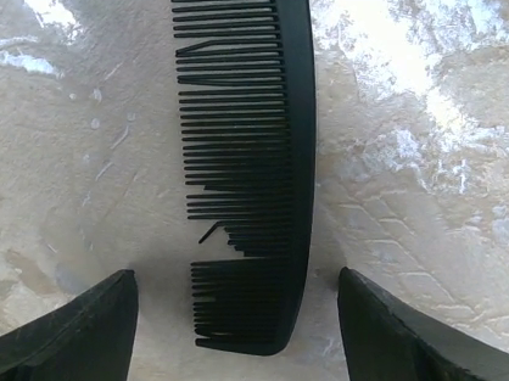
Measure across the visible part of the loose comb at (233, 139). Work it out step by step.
Physical span ≈ 3.7 cm
Edge pixels: (183, 143), (315, 134)
Apparent span = √((315 − 183)² + (143 − 134)²) = 132 px
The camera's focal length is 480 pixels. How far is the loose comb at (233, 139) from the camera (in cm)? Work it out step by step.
Depth = focal length × physical span ÷ apparent span = 480 × 3.7 ÷ 132 = 13.5 cm
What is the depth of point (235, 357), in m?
0.17
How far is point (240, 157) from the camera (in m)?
0.13
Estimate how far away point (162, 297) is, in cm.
15.5
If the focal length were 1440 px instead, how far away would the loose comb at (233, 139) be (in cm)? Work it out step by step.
Depth = focal length × physical span ÷ apparent span = 1440 × 3.7 ÷ 132 = 40.4 cm
